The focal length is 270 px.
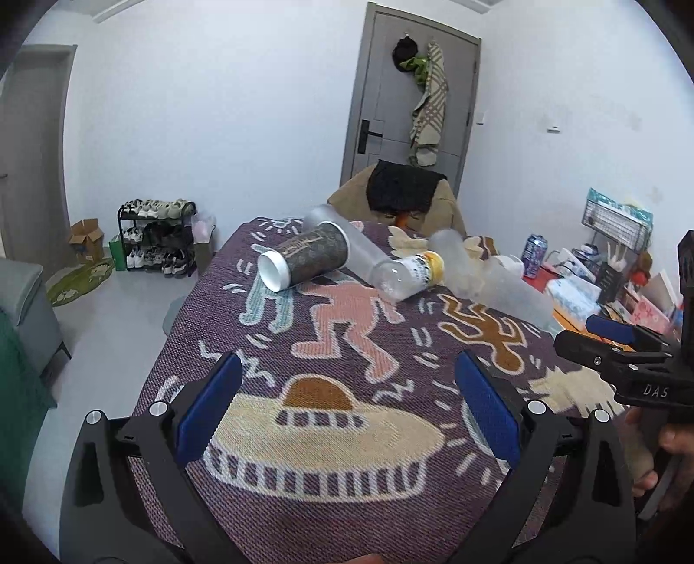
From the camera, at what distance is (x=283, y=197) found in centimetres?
176.0

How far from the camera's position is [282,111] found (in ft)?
4.792

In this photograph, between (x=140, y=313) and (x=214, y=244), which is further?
(x=214, y=244)

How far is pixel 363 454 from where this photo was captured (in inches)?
7.69

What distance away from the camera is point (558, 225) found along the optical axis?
941 millimetres

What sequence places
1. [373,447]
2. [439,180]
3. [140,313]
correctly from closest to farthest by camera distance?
[373,447] → [439,180] → [140,313]

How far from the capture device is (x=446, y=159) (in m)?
1.729

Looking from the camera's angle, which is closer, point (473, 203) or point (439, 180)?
point (439, 180)

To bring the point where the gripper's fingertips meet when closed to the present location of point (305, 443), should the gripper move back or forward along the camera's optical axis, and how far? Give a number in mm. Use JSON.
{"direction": "forward", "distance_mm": 66}

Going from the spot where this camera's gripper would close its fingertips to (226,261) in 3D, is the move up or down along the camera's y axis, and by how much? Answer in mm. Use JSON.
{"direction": "up", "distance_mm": 63}

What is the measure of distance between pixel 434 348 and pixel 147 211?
6.324ft

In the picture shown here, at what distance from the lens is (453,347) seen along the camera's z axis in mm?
337

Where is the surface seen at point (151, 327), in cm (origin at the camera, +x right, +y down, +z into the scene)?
(-111.7, 28.3, 120.8)

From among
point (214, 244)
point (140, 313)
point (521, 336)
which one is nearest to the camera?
point (521, 336)

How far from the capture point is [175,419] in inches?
2.45

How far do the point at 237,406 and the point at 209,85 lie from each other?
1944mm

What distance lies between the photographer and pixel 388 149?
1670 millimetres

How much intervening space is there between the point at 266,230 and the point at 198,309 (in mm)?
276

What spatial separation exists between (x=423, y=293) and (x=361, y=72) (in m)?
1.660

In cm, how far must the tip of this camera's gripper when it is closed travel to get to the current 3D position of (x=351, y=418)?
13.7

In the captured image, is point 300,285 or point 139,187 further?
point 139,187

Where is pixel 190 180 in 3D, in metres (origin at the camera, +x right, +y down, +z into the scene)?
(-1.120, -0.696, 1.577)

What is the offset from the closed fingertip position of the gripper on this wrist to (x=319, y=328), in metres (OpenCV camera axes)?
(-0.035, 0.031, 0.211)

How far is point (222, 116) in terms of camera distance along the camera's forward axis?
1.401 m

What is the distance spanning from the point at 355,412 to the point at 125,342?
149.5 centimetres

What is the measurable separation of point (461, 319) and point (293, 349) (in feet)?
0.876

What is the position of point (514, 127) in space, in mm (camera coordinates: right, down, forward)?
(993, -894, 1161)
